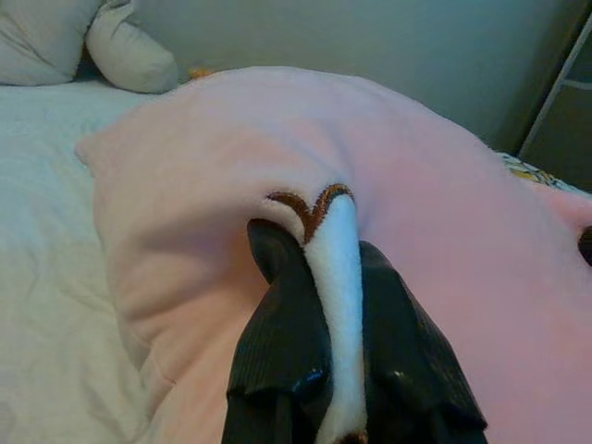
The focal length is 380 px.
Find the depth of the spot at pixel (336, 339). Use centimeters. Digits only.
6.3
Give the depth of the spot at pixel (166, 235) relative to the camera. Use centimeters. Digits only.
12.6
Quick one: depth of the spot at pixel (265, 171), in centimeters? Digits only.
9.8
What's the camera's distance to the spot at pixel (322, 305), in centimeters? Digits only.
6.6
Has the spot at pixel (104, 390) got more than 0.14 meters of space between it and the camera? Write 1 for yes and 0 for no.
1
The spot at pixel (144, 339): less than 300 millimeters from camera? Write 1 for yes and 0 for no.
1
